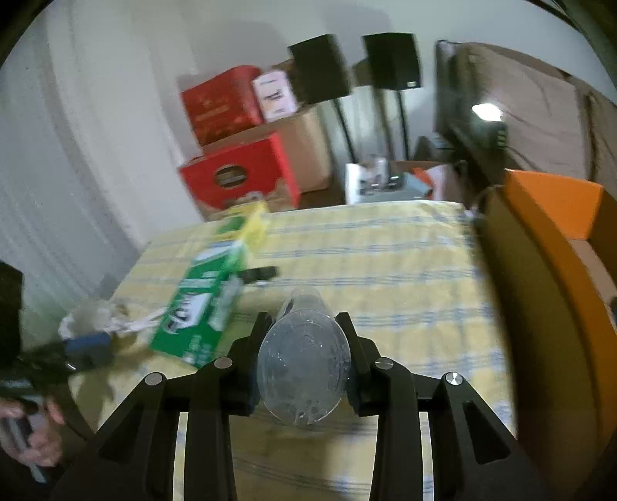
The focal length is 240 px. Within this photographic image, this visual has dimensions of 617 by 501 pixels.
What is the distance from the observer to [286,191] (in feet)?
2.185

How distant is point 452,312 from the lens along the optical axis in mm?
165

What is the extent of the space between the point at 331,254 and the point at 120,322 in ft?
0.990

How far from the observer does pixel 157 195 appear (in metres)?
0.514

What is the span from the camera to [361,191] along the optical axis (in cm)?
60.0

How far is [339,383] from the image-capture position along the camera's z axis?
8.0cm

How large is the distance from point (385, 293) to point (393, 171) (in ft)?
1.712

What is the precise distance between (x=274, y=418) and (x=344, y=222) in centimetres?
23.3

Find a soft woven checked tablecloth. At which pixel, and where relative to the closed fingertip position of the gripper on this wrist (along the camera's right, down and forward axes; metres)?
(405, 270), offset (0.098, -0.022, 0.085)

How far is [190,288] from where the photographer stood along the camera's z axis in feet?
0.723

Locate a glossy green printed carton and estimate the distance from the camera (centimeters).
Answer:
[204, 308], 19.6 centimeters

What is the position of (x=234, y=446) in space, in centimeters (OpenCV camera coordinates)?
(-5.1, 14.4, 13.1)

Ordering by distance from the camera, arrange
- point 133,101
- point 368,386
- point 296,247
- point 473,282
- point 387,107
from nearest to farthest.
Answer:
point 368,386 < point 473,282 < point 296,247 < point 133,101 < point 387,107

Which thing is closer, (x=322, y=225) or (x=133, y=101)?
(x=322, y=225)

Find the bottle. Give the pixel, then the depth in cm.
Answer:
(304,370), 8.2 cm

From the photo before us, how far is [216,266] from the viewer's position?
0.234 meters

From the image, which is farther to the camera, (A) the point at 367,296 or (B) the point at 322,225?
(B) the point at 322,225

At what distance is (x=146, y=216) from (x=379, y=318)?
548 millimetres

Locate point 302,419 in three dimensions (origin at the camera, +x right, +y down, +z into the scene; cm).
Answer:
(0.0, 6.3, 7.6)

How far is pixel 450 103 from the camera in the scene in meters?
0.663
